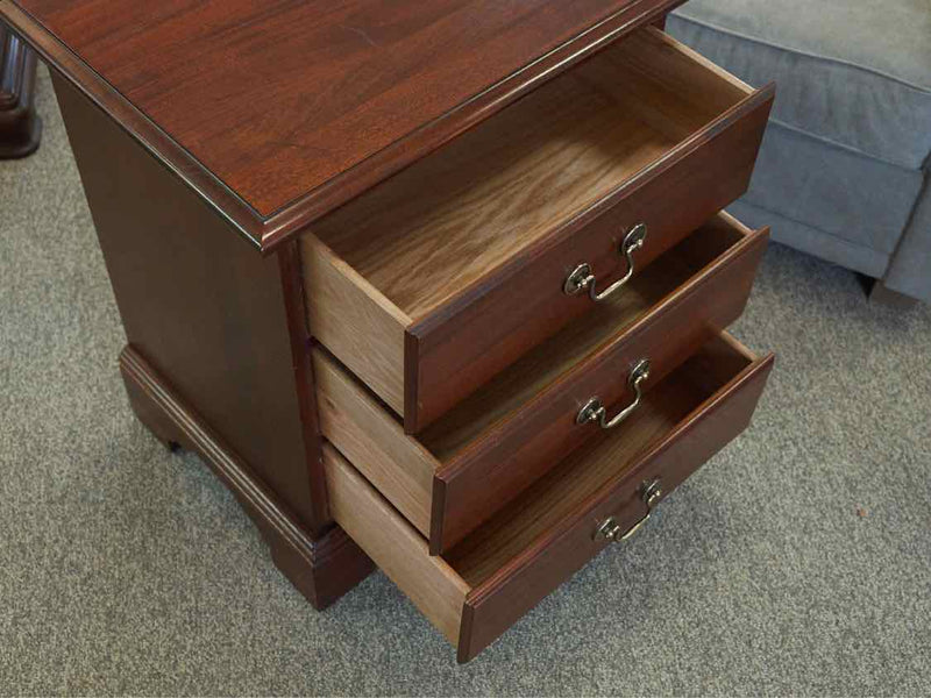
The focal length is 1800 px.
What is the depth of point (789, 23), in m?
2.186
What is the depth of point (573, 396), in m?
1.752
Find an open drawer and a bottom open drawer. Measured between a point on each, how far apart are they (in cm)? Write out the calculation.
Open drawer: pixel (528, 220), depth ≈ 178.1 cm
Bottom open drawer: pixel (558, 500), depth ≈ 188.9 cm
Difference across the image ≈ 28.8 cm
Depth difference = 188.9 - 178.1 = 10.8 cm
Distance = √(difference across the image² + depth difference²) = √(28.8² + 10.8²) = 30.8 cm
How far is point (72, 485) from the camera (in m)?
2.134
